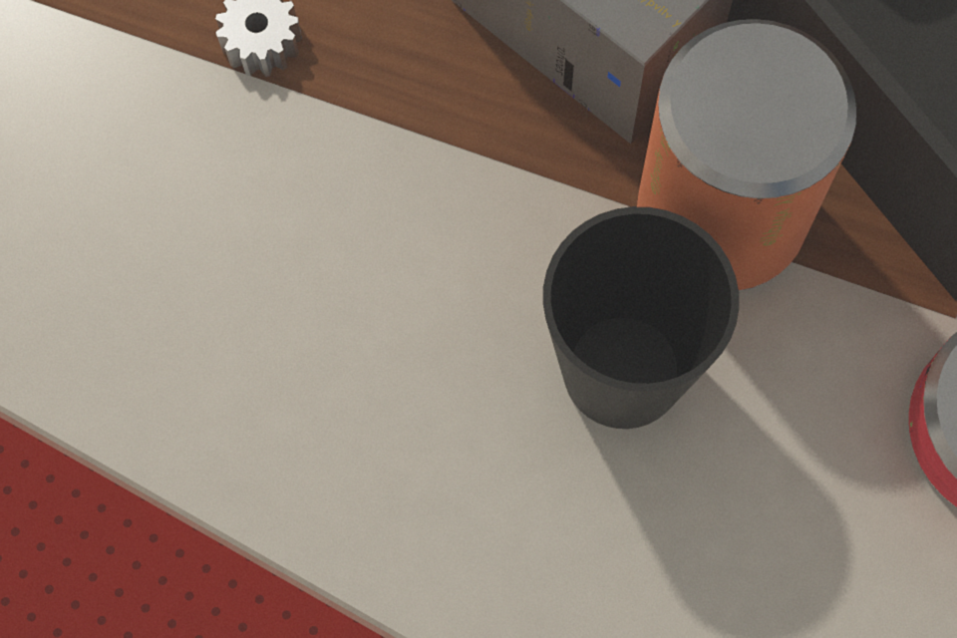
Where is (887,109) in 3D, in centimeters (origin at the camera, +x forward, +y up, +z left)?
(65.0, 8.4, -16.4)

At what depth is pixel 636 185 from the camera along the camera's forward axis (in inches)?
28.13

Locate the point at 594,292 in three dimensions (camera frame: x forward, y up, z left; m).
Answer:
(0.661, 0.011, -0.047)

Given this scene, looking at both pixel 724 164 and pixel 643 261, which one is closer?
pixel 724 164

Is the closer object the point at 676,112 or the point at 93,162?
the point at 676,112

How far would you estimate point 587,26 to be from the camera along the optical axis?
2.169 ft

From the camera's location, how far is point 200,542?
1.385 metres

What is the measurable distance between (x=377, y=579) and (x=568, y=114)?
8.80 inches

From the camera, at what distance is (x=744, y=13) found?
0.716 m

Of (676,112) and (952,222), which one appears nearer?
(676,112)

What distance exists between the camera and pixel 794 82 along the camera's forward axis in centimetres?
60.8

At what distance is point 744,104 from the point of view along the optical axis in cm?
60.5

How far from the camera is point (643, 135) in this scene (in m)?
0.722

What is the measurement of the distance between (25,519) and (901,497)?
3.028 feet

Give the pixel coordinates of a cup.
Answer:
(637, 312)

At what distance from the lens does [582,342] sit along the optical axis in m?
0.688

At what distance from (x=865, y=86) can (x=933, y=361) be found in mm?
114

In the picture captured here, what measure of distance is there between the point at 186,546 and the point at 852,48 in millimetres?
887
